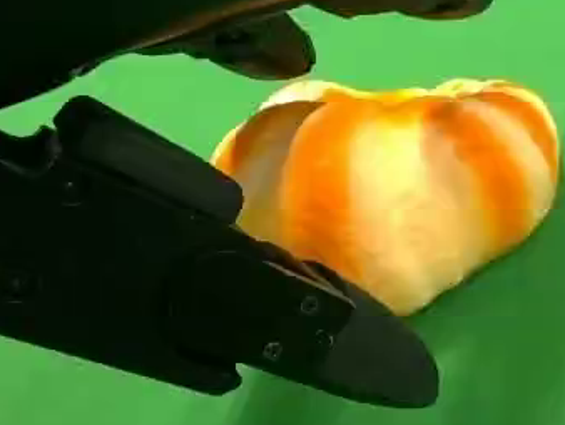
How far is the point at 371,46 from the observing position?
310 mm

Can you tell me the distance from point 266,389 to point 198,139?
0.142m

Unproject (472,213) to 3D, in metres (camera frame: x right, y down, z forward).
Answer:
(0.048, 0.000, 0.164)

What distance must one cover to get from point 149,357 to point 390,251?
0.078 meters

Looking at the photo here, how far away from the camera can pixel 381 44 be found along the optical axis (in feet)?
1.008

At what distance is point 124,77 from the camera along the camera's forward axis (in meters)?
0.377

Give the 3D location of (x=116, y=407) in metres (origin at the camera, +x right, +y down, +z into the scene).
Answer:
(-0.046, 0.055, 0.198)

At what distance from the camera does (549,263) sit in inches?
7.07

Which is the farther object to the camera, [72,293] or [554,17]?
[554,17]

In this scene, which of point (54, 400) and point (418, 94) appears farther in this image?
point (54, 400)

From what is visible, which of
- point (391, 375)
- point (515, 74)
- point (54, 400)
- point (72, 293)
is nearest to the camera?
point (72, 293)

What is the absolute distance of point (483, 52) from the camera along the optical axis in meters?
0.273

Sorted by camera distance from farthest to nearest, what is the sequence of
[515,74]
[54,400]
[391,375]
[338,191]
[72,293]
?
[515,74], [54,400], [338,191], [391,375], [72,293]

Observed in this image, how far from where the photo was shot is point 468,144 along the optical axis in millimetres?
166

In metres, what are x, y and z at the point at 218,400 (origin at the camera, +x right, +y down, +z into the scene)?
(-0.017, 0.051, 0.187)

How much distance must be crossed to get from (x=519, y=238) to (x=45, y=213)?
0.425 feet

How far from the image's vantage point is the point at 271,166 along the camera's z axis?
168 mm

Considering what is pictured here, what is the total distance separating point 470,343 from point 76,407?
0.115 metres

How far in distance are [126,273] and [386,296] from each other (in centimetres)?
8.5

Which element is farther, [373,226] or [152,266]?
[373,226]

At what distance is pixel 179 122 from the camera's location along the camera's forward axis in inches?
12.32

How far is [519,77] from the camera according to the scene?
9.84 inches
